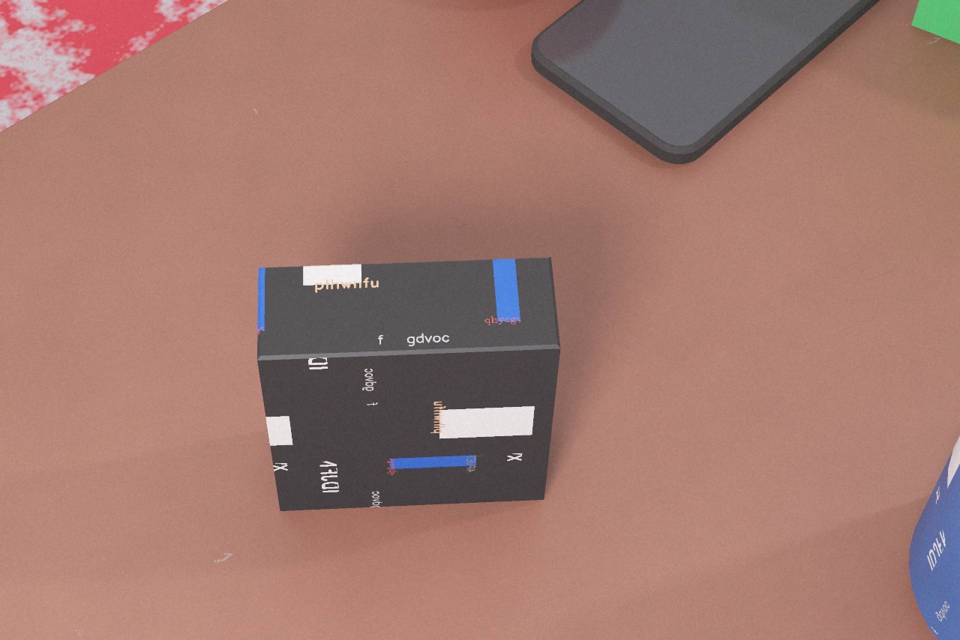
* **larger camera distance the box at (409,381) or the spot at (290,167):** The spot at (290,167).
* **larger camera distance the spot at (926,19) or the spot at (146,631):** The spot at (926,19).
* **larger camera distance the spot at (703,474) or the spot at (551,36):** The spot at (551,36).
* **the spot at (281,225) z-depth:** 55.4 centimetres.
* **the spot at (439,510) camera range:** 49.9 centimetres.
* **3D distance between the box at (409,381) and the spot at (703,474):** 10.7 centimetres.
* **the spot at (281,225) to the spot at (146,631) dist:** 14.0 centimetres.
